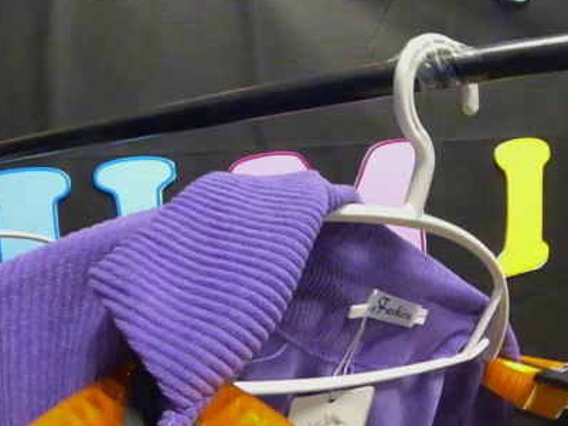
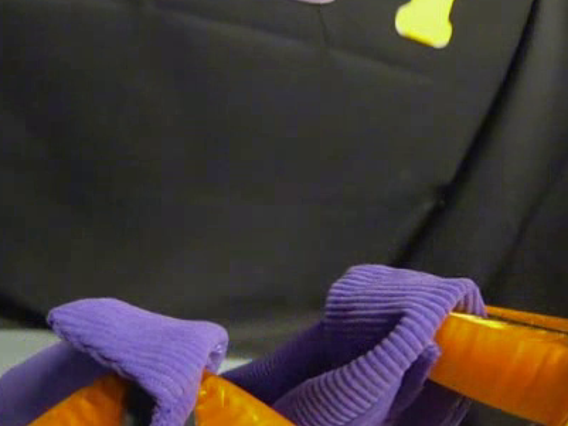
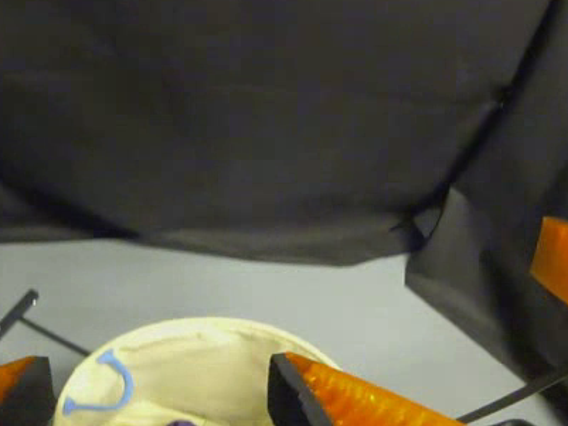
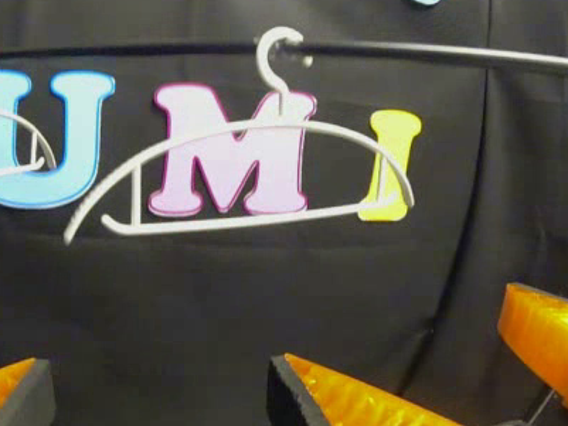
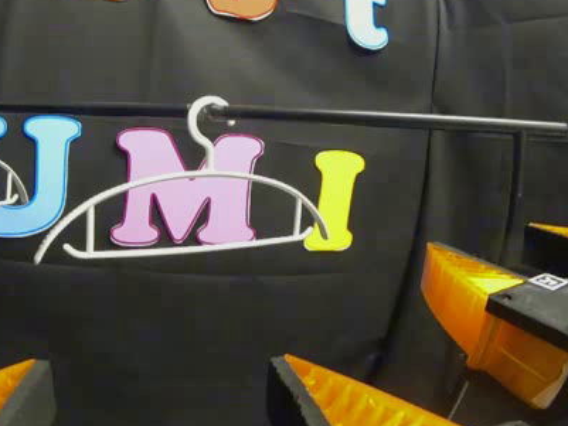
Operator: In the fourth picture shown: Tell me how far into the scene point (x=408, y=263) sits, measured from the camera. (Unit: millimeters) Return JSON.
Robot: {"estimate_mm": 1208}
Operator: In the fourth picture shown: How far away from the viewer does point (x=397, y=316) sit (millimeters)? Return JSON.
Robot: {"estimate_mm": 1252}
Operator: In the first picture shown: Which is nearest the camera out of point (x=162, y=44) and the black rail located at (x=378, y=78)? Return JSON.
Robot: {"estimate": "black rail located at (x=378, y=78)"}
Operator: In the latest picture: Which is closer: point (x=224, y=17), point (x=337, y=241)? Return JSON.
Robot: {"estimate": "point (x=224, y=17)"}
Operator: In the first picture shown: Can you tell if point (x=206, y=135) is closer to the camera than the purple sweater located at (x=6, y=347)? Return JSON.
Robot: {"estimate": false}
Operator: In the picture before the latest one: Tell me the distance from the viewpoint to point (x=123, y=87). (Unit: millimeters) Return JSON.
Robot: {"estimate_mm": 828}
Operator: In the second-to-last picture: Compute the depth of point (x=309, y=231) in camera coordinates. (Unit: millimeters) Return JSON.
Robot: {"estimate_mm": 1042}
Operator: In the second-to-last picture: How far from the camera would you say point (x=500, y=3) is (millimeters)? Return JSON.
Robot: {"estimate_mm": 1169}
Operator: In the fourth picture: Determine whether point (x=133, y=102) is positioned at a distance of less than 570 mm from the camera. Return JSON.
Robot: {"estimate": false}
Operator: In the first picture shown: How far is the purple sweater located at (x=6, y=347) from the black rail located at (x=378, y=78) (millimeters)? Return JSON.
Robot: {"estimate_mm": 198}
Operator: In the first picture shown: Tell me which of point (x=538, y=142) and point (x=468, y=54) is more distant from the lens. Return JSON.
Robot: {"estimate": "point (x=538, y=142)"}
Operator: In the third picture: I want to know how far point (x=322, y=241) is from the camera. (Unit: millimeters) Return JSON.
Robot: {"estimate_mm": 1180}
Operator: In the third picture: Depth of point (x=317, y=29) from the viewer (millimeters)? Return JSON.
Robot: {"estimate_mm": 726}
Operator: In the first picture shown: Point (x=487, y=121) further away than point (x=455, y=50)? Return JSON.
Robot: {"estimate": true}
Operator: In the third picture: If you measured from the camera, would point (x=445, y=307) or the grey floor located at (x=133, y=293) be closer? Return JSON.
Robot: {"estimate": "grey floor located at (x=133, y=293)"}
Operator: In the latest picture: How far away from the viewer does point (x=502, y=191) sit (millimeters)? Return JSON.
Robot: {"estimate_mm": 1233}
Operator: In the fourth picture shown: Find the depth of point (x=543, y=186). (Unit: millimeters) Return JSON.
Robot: {"estimate_mm": 1122}
